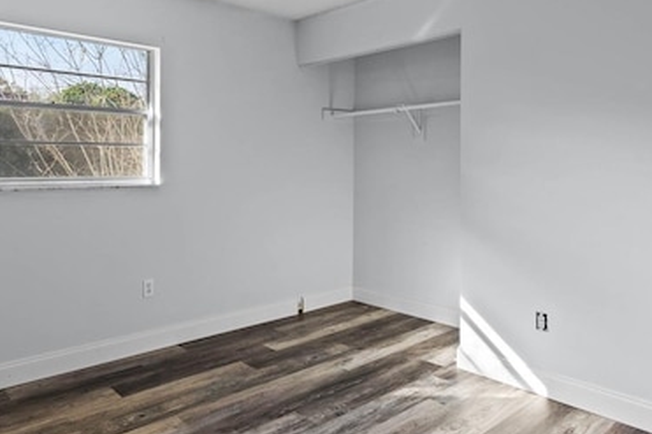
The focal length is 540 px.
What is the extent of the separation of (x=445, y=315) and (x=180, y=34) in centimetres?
297

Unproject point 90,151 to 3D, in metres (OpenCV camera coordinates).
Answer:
(-1.54, -0.43, 3.39)

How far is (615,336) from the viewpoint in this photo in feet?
9.78

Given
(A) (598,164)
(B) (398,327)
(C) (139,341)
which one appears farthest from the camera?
(B) (398,327)

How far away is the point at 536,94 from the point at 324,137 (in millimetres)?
2052

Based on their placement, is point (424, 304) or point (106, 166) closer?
point (106, 166)

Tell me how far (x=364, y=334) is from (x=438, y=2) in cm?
243

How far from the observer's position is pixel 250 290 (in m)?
4.33

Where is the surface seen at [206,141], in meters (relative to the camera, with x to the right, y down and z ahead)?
(-0.90, -0.57, 3.95)

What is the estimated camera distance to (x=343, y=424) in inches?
111

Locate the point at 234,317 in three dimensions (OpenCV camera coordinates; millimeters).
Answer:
(-721, 765, 4223)

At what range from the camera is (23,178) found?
3.10m

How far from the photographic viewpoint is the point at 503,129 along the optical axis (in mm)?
3321

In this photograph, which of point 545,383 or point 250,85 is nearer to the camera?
point 545,383

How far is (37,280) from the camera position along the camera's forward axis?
315cm

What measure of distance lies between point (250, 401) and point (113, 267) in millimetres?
1269

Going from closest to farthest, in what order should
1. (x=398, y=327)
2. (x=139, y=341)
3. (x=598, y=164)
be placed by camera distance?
1. (x=598, y=164)
2. (x=139, y=341)
3. (x=398, y=327)

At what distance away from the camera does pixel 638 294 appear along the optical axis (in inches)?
114

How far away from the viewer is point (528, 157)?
323 centimetres

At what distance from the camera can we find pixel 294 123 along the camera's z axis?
4567mm

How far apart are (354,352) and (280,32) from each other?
259 cm

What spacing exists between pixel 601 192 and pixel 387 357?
5.50 ft

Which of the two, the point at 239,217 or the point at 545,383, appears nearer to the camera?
the point at 545,383
